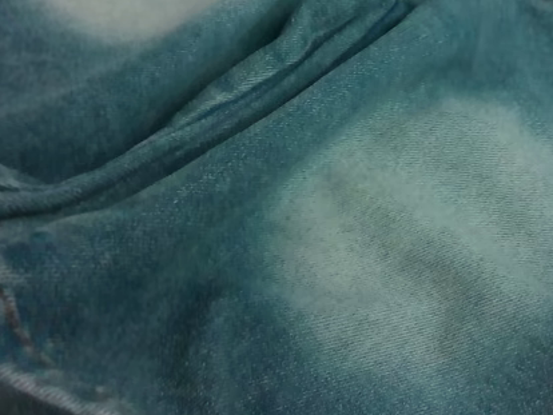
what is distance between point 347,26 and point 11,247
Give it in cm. 16.6 cm.
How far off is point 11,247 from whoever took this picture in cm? 19.0 cm.
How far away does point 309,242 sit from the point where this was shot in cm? 25.6 cm.
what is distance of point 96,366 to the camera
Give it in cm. 20.5 cm.
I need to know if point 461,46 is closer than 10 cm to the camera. Nope.
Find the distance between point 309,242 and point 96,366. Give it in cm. 8.0 cm.
